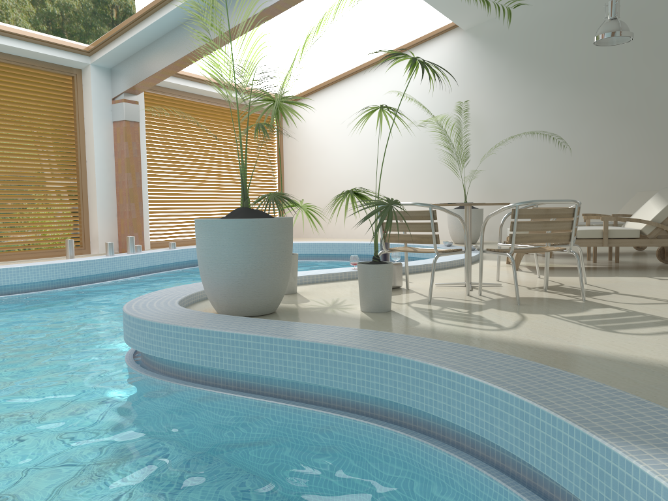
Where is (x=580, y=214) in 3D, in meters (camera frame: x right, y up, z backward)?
(4.48, 0.66, -10.50)

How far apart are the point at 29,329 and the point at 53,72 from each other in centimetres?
568

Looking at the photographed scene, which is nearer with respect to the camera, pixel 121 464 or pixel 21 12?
pixel 121 464

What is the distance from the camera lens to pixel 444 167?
11.8 m

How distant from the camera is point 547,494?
1.92 meters

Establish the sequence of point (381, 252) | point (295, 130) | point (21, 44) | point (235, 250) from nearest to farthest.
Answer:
point (235, 250), point (381, 252), point (21, 44), point (295, 130)

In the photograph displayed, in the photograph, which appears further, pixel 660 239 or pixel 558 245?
pixel 660 239

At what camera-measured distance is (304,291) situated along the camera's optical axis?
488cm

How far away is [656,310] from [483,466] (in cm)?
232

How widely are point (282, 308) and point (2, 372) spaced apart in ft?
5.83

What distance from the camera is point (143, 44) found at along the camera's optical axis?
8.97 m

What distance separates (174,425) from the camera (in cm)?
259

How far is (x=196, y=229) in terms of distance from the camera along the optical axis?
3.79m

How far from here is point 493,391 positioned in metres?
2.01

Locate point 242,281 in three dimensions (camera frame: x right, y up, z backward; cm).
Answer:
(-58, -20, -365)

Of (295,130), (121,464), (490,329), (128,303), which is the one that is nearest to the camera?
(121,464)

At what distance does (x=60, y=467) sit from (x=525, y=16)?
36.1 feet

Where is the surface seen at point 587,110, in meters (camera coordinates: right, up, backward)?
(4.52, 2.50, -10.32)

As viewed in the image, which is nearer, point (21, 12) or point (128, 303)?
point (128, 303)

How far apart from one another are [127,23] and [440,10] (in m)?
5.26

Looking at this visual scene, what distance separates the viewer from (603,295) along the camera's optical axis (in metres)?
4.43

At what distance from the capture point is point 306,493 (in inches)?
76.9

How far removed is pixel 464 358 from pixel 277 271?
1.68 meters
